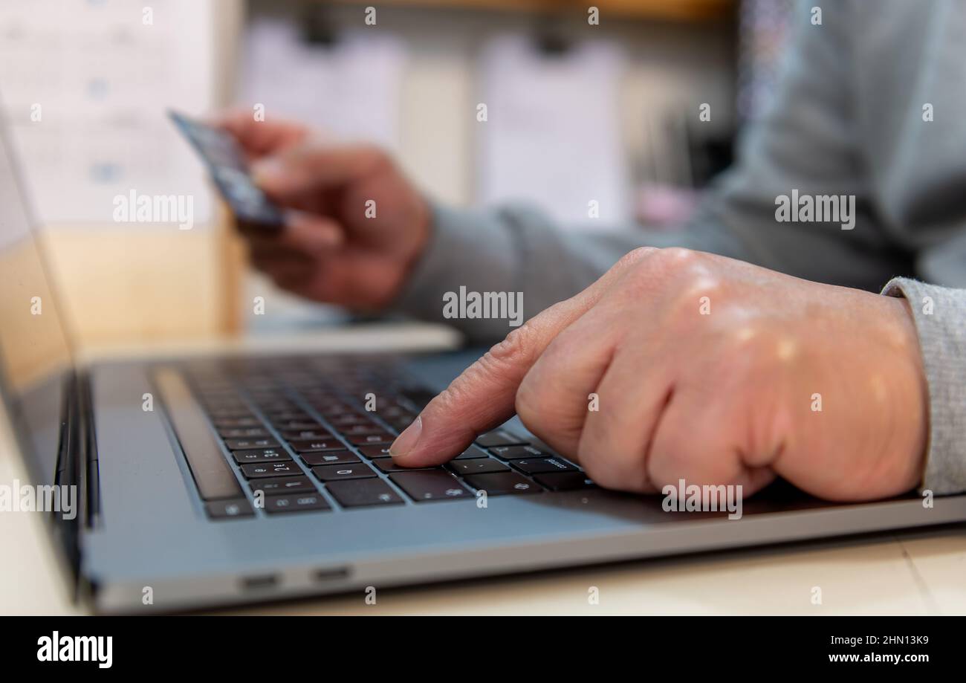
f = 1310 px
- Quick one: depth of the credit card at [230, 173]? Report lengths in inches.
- Approximately 25.6 inches.
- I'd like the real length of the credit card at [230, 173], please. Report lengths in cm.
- Approximately 7.8 centimeters.
